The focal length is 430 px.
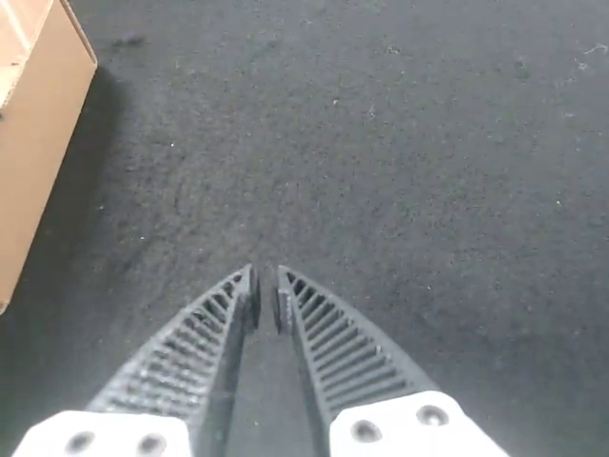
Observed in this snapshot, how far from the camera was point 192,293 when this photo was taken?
0.643 feet

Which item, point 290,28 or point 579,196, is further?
point 290,28

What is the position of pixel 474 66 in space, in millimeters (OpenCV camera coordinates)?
(101, -91, 249)

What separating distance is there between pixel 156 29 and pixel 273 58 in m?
0.079

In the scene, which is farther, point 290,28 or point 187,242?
point 290,28

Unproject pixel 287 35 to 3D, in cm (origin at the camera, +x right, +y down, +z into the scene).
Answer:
(-0.7, -11.6, 26.6)

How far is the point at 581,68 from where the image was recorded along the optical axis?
9.68 inches

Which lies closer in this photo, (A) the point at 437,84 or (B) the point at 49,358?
(B) the point at 49,358

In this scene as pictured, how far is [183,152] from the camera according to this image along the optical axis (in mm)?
230

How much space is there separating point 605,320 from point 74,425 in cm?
20.3

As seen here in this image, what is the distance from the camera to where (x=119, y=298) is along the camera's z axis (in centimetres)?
19.6

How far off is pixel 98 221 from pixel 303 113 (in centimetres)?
12.0

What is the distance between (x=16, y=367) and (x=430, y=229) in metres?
0.194

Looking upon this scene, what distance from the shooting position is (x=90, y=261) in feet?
0.673

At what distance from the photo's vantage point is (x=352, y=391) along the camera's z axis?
0.282 ft

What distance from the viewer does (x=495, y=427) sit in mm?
169

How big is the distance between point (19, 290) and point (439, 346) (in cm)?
19.1

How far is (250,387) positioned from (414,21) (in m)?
0.231

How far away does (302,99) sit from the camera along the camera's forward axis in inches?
9.57

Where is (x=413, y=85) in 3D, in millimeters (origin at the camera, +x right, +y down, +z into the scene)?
(65, -79, 245)

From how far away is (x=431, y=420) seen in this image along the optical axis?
0.077 metres
